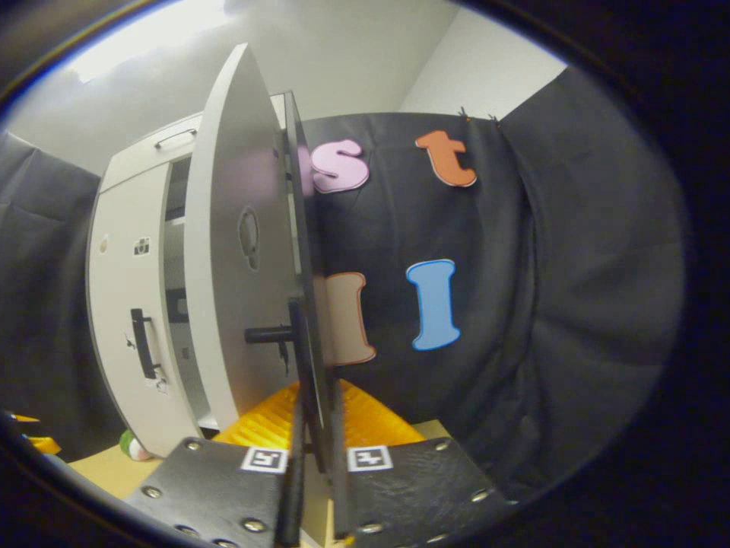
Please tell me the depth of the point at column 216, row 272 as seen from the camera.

Roughly 9.1 cm.

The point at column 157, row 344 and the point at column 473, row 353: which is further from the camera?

The point at column 473, row 353.

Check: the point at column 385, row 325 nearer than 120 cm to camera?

Yes.

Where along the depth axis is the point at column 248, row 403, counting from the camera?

Roughly 9.4 cm.

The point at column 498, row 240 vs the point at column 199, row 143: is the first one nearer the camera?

No.

